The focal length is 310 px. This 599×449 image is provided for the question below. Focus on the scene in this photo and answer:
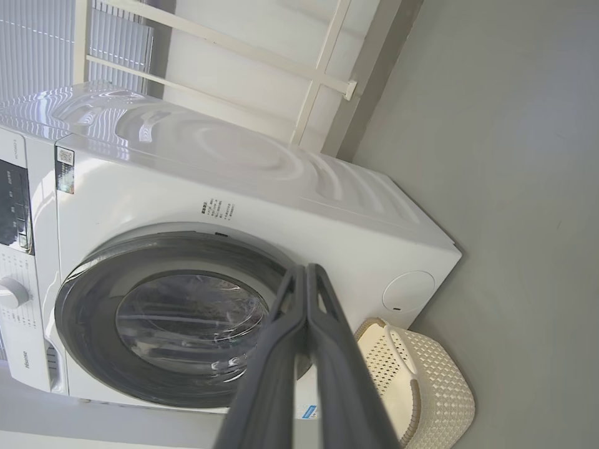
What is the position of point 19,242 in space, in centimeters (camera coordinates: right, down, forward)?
(-42.8, 2.7, 44.8)

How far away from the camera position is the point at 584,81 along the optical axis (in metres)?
0.422

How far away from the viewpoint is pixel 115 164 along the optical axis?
1.314ft

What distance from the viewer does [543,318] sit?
41.0 centimetres

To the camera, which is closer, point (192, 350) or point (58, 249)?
point (58, 249)

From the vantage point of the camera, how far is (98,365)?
0.544 meters

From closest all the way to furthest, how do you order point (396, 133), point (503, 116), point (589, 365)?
point (589, 365)
point (503, 116)
point (396, 133)

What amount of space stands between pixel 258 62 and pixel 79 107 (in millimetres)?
685

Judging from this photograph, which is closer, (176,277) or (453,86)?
(176,277)

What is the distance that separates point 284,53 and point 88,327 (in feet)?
3.219

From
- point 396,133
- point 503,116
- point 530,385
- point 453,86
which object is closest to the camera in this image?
point 530,385

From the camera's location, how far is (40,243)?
17.67 inches

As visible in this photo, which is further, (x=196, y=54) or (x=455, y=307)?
(x=196, y=54)

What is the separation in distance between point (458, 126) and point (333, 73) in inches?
22.60

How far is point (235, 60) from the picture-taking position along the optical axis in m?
1.022

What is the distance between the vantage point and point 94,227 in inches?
17.40

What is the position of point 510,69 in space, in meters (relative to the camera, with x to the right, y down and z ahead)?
(0.394, -0.290, 0.559)

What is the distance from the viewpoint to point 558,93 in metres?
0.457

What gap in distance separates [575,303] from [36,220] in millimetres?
740

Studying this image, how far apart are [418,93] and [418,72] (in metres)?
0.082

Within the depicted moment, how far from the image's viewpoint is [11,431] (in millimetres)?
1274

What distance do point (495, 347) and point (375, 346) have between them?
0.208 m

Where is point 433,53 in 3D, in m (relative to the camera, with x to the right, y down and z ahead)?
(0.369, -0.469, 0.830)
